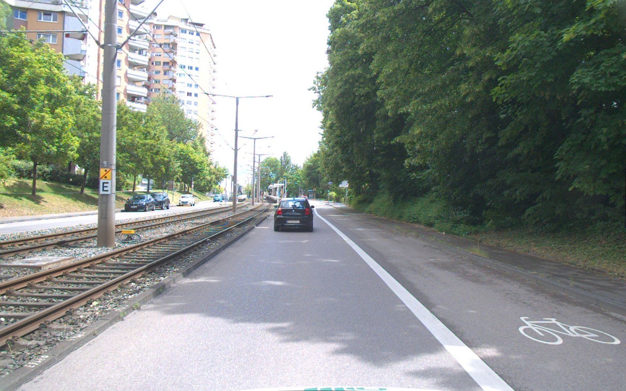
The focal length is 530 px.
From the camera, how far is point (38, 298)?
8.15 metres

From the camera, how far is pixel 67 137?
3718 centimetres

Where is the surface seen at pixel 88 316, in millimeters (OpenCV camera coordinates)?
(-2954, 1527, 6771)

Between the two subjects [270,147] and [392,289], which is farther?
[270,147]

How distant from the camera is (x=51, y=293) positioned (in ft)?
28.3

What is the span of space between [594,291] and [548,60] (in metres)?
4.96

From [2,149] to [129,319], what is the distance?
28054mm

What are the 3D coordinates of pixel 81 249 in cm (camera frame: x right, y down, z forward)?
(-643, 148, 1435)

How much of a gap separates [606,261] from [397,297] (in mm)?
5736

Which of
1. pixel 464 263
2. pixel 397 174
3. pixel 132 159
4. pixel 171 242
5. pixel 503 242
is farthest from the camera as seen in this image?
pixel 132 159

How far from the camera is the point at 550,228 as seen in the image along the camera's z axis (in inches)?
619

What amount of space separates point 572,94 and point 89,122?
40556 millimetres

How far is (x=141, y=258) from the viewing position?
13.3m

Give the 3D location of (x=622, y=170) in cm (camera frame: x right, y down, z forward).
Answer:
(705, -48, 1218)

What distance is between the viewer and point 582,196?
573 inches

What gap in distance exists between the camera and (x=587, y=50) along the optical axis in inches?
424

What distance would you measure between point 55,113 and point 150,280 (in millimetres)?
33571

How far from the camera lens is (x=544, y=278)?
9586 mm

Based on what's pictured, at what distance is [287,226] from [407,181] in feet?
33.5

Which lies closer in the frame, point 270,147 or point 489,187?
point 489,187

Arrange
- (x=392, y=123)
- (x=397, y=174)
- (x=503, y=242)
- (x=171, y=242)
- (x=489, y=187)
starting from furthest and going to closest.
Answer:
1. (x=392, y=123)
2. (x=397, y=174)
3. (x=489, y=187)
4. (x=171, y=242)
5. (x=503, y=242)

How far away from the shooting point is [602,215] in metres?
13.7

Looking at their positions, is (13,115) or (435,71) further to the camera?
(13,115)
